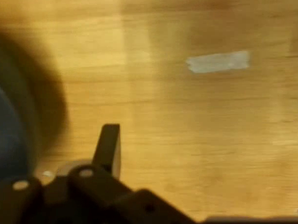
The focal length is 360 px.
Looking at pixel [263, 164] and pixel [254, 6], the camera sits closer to pixel [254, 6].
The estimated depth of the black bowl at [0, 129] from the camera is 30.1 cm.
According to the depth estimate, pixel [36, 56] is 26.8 cm from the camera.
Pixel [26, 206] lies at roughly 9.8 cm from the camera.
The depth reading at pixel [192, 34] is 24.1 cm.
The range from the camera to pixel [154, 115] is 27.7 cm.
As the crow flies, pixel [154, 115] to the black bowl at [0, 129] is 13.0 cm.
